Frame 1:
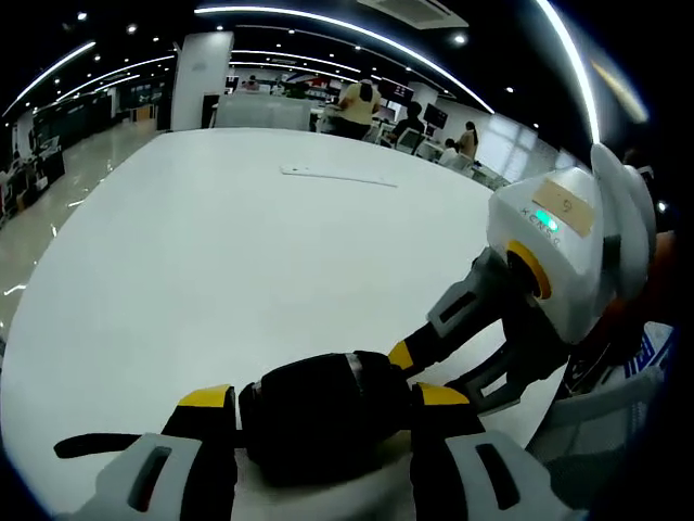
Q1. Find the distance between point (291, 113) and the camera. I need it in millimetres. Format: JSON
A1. {"estimate_mm": 910}

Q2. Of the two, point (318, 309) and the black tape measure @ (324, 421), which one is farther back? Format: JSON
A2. {"estimate": "point (318, 309)"}

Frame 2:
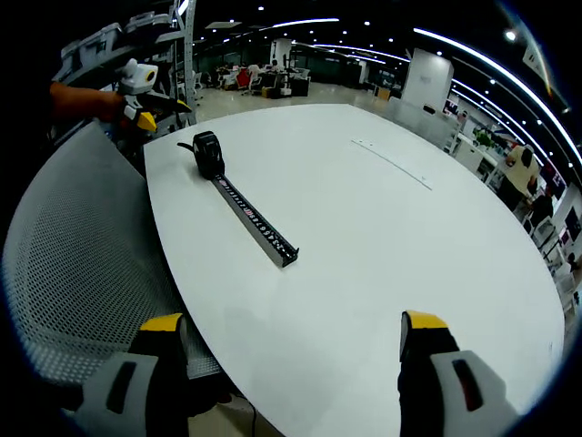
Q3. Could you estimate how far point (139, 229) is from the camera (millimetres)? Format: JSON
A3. {"estimate_mm": 245}

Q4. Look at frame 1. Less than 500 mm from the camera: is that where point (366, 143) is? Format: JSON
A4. {"estimate": false}

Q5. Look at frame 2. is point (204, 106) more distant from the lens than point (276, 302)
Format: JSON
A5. {"estimate": true}

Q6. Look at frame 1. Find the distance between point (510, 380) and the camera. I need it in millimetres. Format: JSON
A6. {"estimate_mm": 94}

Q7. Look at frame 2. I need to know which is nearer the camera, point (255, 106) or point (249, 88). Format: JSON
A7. {"estimate": "point (255, 106)"}

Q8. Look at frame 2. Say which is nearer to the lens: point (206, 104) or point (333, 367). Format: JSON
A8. {"estimate": "point (333, 367)"}

